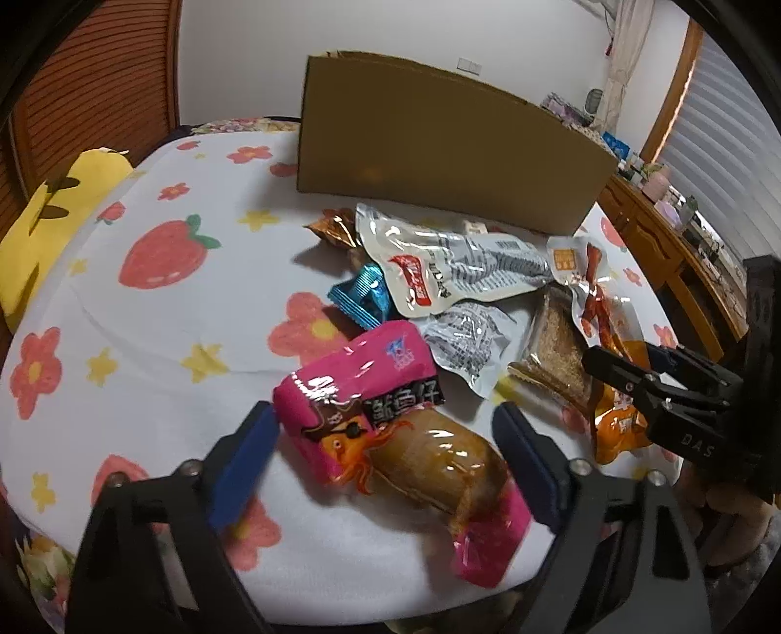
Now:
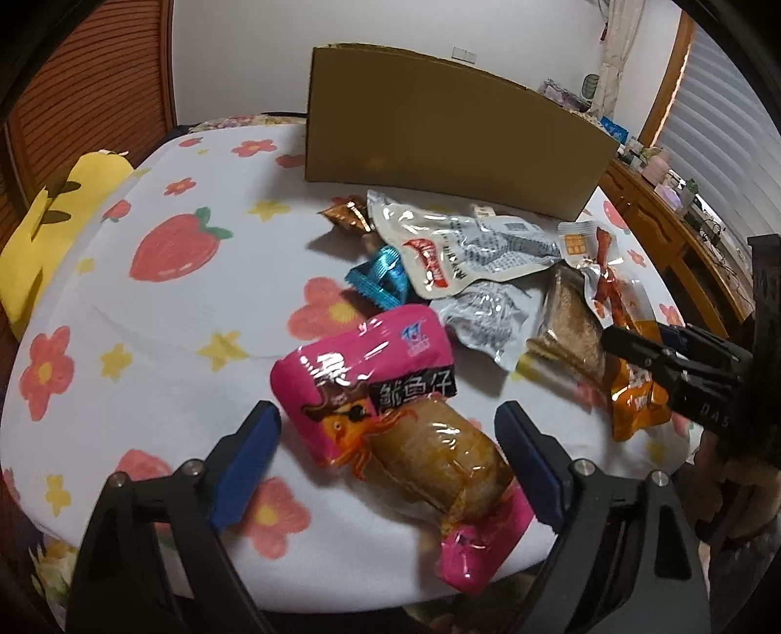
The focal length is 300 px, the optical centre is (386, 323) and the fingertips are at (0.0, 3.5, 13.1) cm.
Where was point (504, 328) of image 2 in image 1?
[483, 352]
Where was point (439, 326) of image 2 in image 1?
[421, 340]
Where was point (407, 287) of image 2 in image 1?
[388, 306]
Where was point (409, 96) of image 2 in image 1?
[404, 108]
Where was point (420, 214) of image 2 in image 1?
[408, 230]
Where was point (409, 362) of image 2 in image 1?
[397, 376]
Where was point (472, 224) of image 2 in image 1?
[461, 241]
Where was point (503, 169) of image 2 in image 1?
[498, 185]
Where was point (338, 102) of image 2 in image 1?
[331, 112]
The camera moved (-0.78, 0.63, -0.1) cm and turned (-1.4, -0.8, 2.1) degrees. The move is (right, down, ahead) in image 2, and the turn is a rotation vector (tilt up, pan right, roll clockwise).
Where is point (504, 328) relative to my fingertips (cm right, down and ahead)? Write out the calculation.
In image 1: (483, 352)
Lens distortion: too large to triangulate
Depth by eye ≈ 15.4 cm
Right of the camera ≈ 6.4 cm
Down from the camera ≈ 0.3 cm
Offset = (right, down, depth) - fingertips = (6.4, 0.3, 15.4) - (0.0, 3.5, 13.1) = (6.4, -3.2, 2.3) cm
Would closing now pinch that exact spot? no
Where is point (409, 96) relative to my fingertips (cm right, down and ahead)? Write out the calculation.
In image 1: (404, 108)
Lens distortion: too large to triangulate
Depth by eye ≈ 17.6 cm
Right of the camera ≈ 1.7 cm
Down from the camera ≈ -17.0 cm
Offset = (right, down, depth) - fingertips = (1.7, -17.0, 17.6) - (0.0, 3.5, 13.1) = (1.7, -20.5, 4.5) cm
Would closing now pinch that exact spot? no
